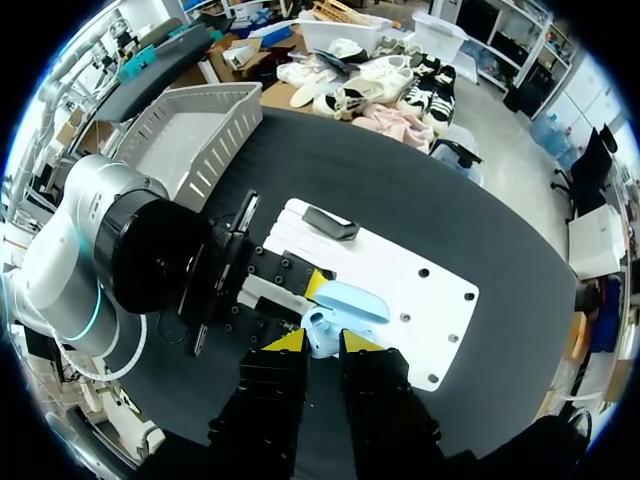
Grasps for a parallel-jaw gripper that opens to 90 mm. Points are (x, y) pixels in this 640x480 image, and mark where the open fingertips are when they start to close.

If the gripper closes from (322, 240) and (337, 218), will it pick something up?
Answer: Yes

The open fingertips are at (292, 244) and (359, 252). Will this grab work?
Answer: No

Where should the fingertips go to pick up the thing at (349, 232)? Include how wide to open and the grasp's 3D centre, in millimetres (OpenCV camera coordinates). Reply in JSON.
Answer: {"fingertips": [[322, 243], [337, 214]], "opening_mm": 42, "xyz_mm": [7, -28, 259]}

